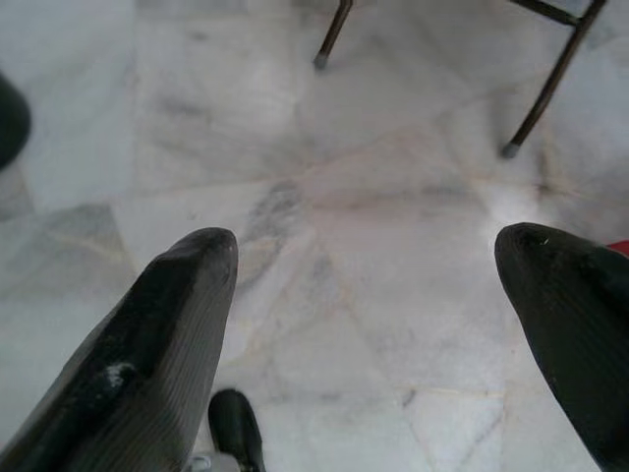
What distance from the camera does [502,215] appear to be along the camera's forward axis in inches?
29.97

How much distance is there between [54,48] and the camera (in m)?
0.848

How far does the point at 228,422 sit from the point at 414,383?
31.1cm

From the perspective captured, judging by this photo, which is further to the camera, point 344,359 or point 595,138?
point 595,138

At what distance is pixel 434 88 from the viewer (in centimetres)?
84.6

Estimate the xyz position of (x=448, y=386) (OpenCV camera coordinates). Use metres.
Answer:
(0.226, 0.265, 0.668)

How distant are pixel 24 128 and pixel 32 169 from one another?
0.302 feet

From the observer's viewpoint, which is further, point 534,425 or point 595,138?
point 595,138

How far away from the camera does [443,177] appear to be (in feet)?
2.567

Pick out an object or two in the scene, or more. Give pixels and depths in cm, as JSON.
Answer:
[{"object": "table legs", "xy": [337, 29], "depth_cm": 79.4}]

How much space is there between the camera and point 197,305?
0.226ft

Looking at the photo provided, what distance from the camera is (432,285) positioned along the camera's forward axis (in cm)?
71.1

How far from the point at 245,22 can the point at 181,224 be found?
1.548 feet

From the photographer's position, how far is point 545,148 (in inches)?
32.16

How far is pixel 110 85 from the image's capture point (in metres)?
0.824

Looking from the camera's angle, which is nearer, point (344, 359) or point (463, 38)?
point (344, 359)

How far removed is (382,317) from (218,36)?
673mm

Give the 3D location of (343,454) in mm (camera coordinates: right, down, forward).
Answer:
(45, 361, 635)
